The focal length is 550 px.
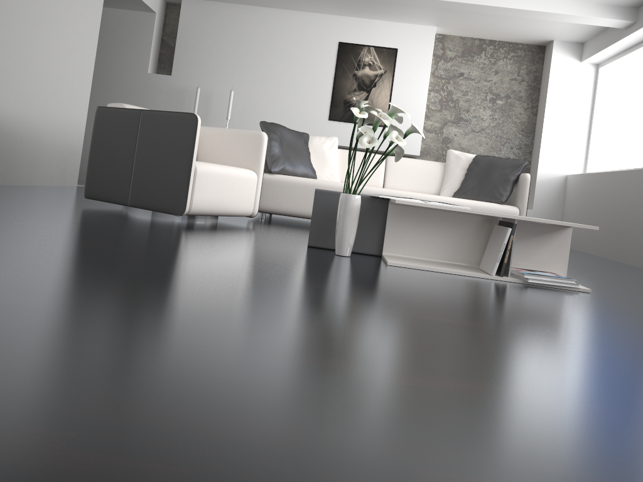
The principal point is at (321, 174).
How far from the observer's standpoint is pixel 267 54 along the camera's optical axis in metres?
7.02

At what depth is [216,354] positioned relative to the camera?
1009mm

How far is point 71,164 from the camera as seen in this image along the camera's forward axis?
5.52 meters

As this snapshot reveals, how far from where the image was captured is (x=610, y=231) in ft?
17.8

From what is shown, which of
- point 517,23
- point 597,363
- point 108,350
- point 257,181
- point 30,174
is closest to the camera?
point 108,350

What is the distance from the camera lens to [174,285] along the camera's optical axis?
155 centimetres

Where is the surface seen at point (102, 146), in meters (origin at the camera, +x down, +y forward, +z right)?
(-0.18, 3.56, -1.41)

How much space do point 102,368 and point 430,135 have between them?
259 inches

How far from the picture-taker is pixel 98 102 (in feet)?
23.4

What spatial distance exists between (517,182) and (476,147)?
2.55m

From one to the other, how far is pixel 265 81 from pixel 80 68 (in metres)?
2.30

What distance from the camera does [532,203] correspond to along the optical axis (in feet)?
22.3

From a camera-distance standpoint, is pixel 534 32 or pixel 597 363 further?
pixel 534 32

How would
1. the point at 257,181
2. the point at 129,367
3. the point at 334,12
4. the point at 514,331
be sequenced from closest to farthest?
the point at 129,367, the point at 514,331, the point at 257,181, the point at 334,12

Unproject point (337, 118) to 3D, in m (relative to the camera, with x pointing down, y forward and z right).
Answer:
(-0.71, 6.94, 0.20)

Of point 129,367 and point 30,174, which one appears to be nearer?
point 129,367

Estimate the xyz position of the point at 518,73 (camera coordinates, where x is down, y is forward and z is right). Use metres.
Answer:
(-1.30, 7.11, 2.54)

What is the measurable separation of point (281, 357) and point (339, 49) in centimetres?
623

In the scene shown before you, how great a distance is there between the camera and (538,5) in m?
5.53

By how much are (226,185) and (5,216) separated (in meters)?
1.31

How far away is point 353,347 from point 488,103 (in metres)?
6.42

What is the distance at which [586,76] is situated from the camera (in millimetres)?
6780

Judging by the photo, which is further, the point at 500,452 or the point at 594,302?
the point at 594,302
